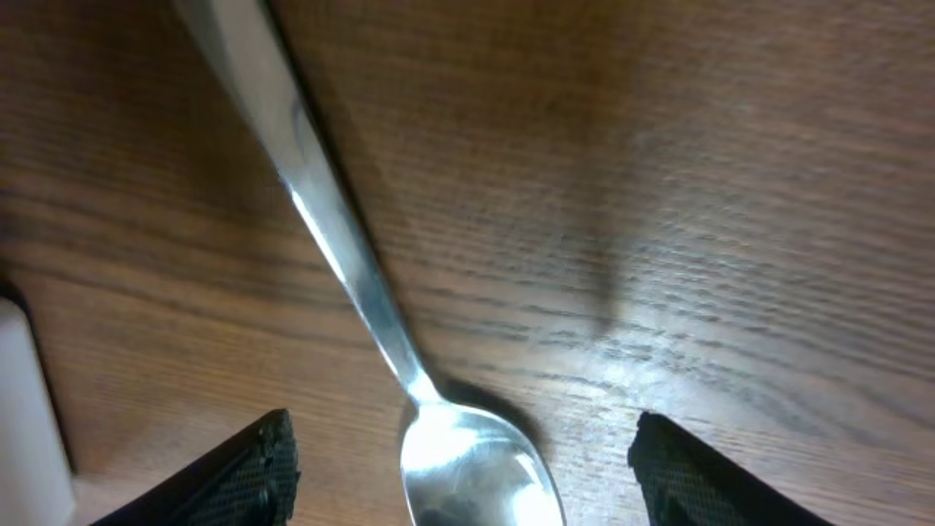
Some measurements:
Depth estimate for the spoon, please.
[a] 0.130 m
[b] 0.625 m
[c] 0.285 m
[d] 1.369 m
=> [a]
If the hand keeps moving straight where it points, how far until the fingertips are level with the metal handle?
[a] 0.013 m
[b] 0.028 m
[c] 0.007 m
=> [b]
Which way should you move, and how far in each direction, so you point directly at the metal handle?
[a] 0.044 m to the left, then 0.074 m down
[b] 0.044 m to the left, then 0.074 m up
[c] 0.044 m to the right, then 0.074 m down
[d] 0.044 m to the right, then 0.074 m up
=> [b]
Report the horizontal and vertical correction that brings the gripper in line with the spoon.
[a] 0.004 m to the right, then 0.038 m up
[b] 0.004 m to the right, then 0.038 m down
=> [b]
